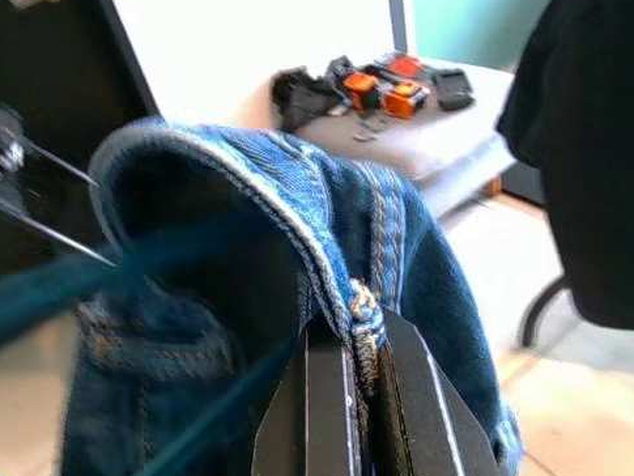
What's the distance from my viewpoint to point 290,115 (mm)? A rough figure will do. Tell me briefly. Estimated at 1342 mm.
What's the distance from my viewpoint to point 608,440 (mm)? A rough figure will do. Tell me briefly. Estimated at 933 mm.
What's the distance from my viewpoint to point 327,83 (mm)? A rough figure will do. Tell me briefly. Estimated at 1352 mm.
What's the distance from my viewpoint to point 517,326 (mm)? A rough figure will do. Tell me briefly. Estimated at 1157 mm.
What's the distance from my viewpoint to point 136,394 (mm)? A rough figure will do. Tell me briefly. Estimated at 160 mm.
